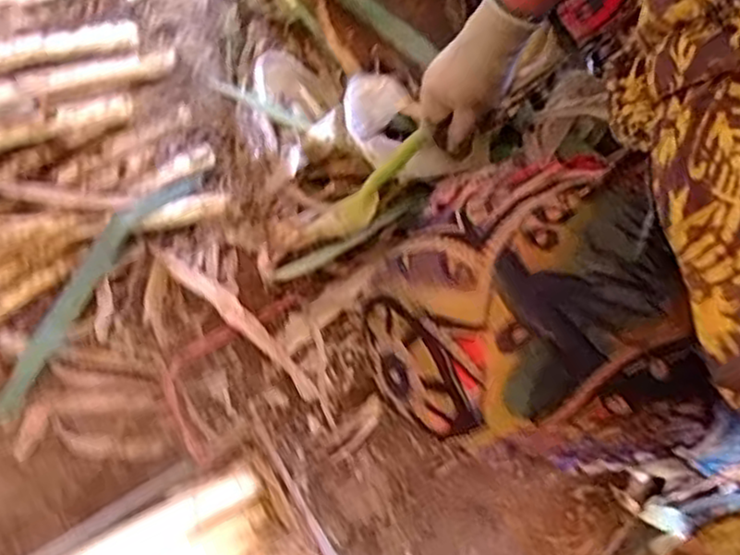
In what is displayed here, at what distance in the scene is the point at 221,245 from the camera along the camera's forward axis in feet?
2.406

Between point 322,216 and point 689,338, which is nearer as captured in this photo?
point 689,338

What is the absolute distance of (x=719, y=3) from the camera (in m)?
0.277

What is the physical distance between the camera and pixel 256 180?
2.439 feet

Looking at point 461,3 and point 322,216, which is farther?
point 461,3

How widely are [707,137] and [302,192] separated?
48.7 centimetres

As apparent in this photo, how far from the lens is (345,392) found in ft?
2.282

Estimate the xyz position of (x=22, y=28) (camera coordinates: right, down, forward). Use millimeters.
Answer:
(-297, -213, 600)

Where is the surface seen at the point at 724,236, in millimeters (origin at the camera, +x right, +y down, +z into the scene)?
(135, -16, 275)

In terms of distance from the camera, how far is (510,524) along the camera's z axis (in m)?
0.680

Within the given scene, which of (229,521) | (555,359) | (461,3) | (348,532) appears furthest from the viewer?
(461,3)

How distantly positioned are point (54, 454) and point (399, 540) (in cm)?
33.5

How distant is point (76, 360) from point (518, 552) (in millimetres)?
458

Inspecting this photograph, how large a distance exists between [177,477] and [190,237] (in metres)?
0.256

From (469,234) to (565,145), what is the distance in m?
0.404

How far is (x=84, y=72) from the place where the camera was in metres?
0.622

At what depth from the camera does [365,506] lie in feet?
2.215

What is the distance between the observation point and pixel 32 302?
27.96 inches

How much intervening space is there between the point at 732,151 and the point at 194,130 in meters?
0.554

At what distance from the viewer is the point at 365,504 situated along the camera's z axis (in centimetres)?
67.6

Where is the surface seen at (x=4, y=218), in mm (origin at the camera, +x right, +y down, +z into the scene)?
(-337, -54, 652)

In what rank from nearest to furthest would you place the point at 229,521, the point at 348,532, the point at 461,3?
1. the point at 229,521
2. the point at 348,532
3. the point at 461,3

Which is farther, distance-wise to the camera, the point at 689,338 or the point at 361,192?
the point at 361,192
